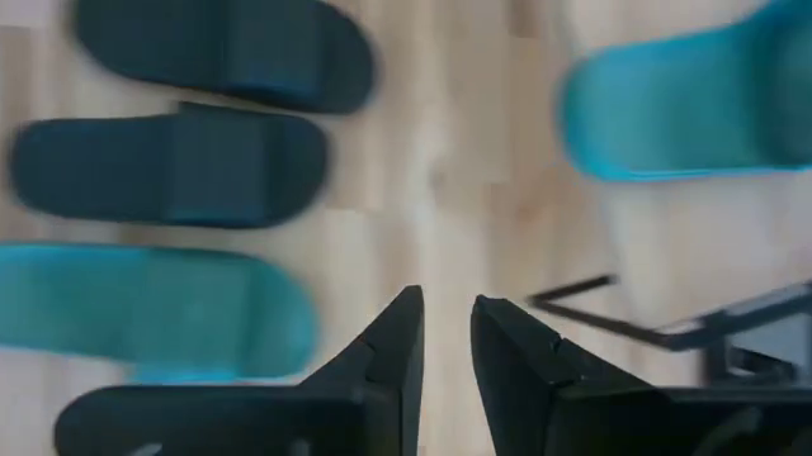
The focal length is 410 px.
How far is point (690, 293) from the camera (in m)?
0.276
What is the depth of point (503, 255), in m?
0.412
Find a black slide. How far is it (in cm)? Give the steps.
Location: (207, 165)
Edges: (165, 223), (171, 114)
Apparent size = sqrt((171 - 165)^2 + (223 - 114)^2) = 109 px
Actual size: about 8.7 cm
Depth = focal length * actual size / apparent size = 410 * 8.7 / 109 = 32.7 cm
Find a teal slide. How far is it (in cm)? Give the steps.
Location: (687, 107)
Edges: (684, 37), (694, 175)
Apparent size = sqrt((694 - 684)^2 + (175 - 37)^2) = 138 px
Actual size: about 8.2 cm
Depth = focal length * actual size / apparent size = 410 * 8.2 / 138 = 24.4 cm
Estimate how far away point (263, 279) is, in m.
0.331
